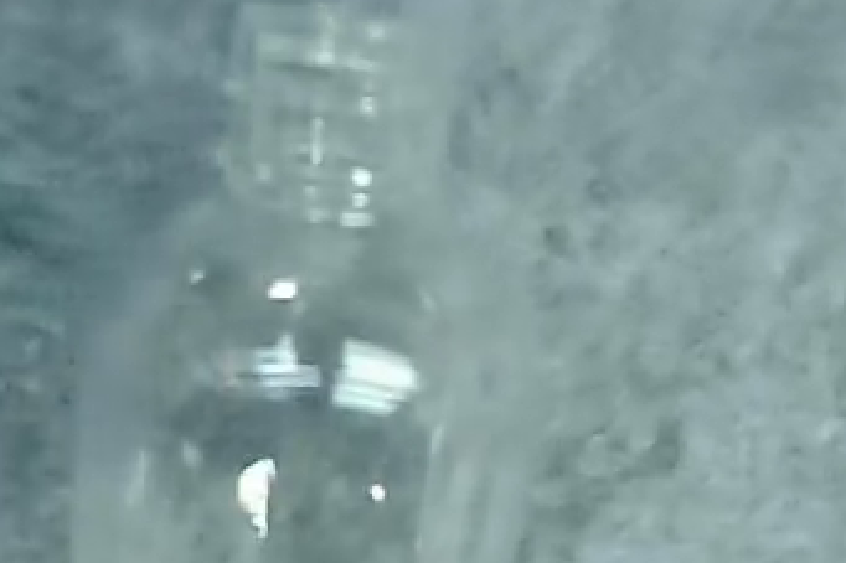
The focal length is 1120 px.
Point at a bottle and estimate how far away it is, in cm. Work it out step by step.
Location: (279, 477)
Edge pixels: (77, 514), (477, 524)
Apparent span = √((477 − 77)² + (524 − 514)²) = 400 px
Physical span ≈ 4.7 cm
Distance = focal length × physical span / apparent span = 1120 × 4.7 / 400 = 13.2 cm
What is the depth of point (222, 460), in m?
0.12
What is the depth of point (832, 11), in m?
0.12
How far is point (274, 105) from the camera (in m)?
0.12
